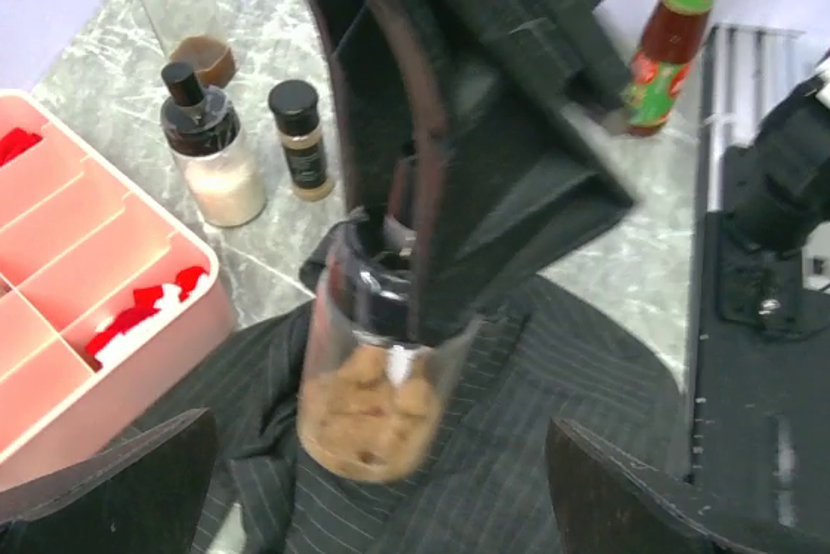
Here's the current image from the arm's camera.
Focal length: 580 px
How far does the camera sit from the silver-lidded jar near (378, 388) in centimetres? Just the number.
21.8
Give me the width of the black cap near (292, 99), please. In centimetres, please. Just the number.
3.6
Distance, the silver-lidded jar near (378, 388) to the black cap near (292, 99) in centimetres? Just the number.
33.8
